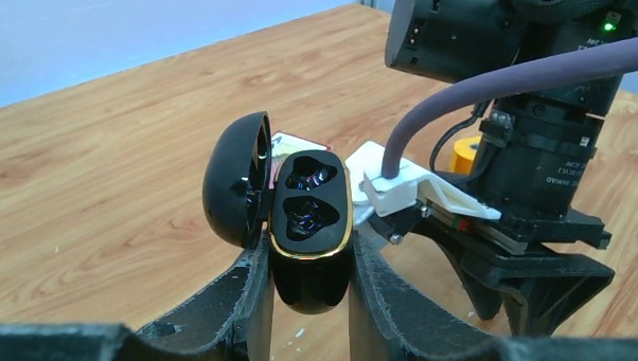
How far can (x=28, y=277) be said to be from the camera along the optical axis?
354 mm

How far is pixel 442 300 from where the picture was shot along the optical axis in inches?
13.54

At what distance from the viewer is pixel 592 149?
23.9 cm

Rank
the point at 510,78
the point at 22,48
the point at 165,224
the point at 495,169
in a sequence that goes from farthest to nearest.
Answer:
the point at 22,48 → the point at 165,224 → the point at 495,169 → the point at 510,78

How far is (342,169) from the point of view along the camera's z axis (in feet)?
0.453

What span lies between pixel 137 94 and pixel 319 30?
0.344 metres

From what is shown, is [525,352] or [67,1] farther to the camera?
[67,1]

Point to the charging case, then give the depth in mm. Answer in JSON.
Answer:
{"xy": [311, 237], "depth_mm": 116}

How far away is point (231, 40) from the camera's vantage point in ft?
2.442

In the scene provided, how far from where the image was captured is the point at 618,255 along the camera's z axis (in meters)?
0.382

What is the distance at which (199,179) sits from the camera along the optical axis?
456mm

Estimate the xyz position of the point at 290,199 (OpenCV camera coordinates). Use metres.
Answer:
(-0.008, 0.005, 0.125)

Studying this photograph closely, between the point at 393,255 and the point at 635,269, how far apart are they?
0.197 meters

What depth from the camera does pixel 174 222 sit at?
407 millimetres

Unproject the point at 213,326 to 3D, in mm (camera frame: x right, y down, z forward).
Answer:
(-18, 25, 77)

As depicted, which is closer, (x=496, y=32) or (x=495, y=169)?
(x=496, y=32)

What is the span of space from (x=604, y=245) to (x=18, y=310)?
392 millimetres

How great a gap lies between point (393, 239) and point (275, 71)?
0.482 m
